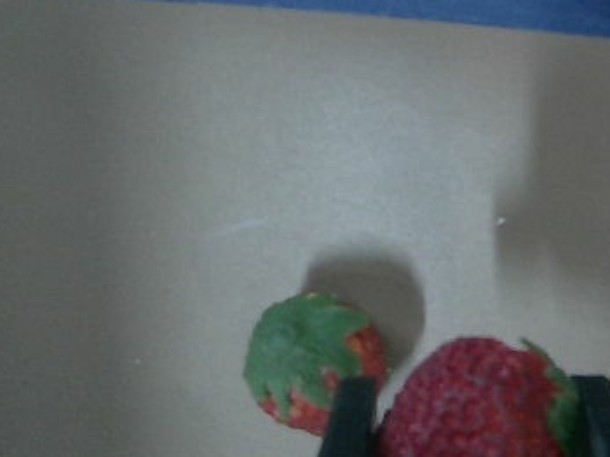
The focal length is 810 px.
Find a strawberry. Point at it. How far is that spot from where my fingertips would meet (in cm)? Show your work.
Where the fingertips would meet: at (472, 426), depth ≈ 16.0 cm
Strawberry: at (312, 341), depth ≈ 17.6 cm
Forward = object depth - fingertip depth = 17.6 - 16.0 = 1.6 cm
Right of the fingertips ≈ -3.3 cm
Down from the fingertips ≈ -1.3 cm
Total distance = √(forward² + right² + down²) = √(1.6² + (-3.3)² + (-1.3)²) = 3.9 cm
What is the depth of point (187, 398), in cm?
22.0
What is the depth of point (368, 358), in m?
0.181
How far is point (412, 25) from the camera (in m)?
0.176
